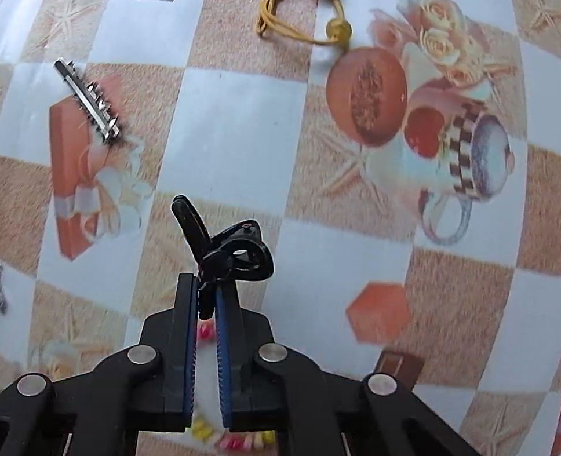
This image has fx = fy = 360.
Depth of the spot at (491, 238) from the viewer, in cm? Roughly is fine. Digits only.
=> 16
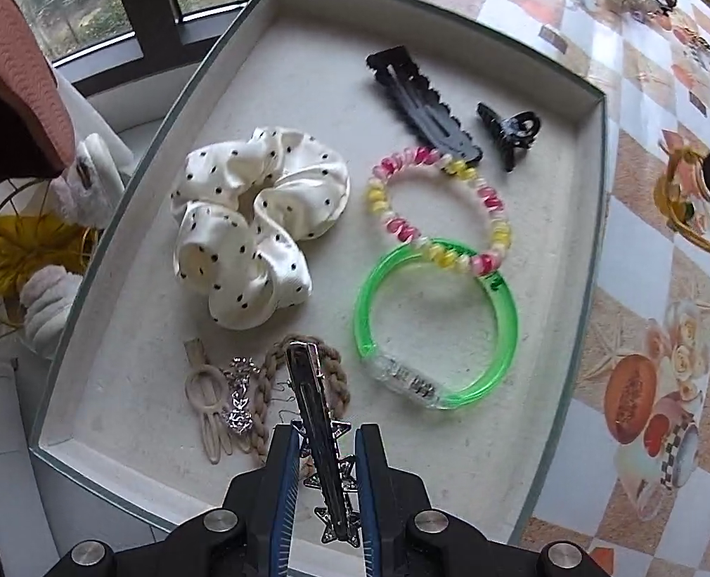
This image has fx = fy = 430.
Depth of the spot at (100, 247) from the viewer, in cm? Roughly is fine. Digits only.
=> 16
